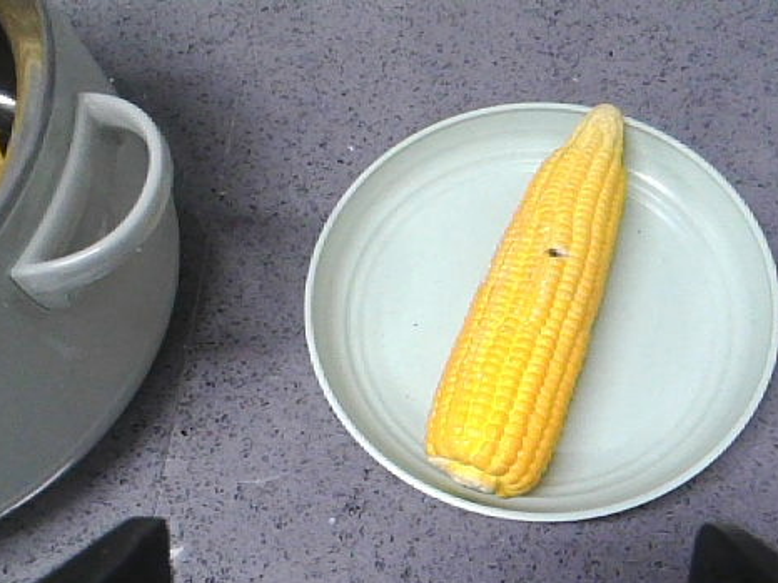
| the corn at 506,388 width, estimated | 4.5 centimeters |
| the corn at 506,388 distance from lens | 30.9 centimeters |
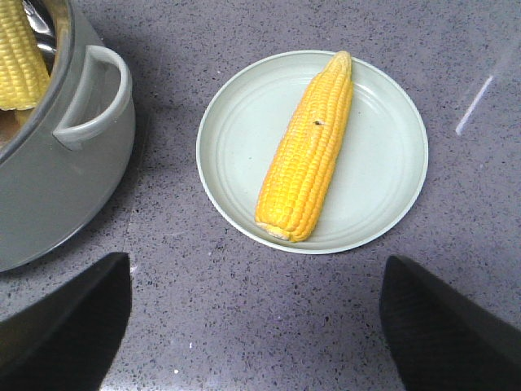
| the plate distance from lens | 35.0 centimeters |
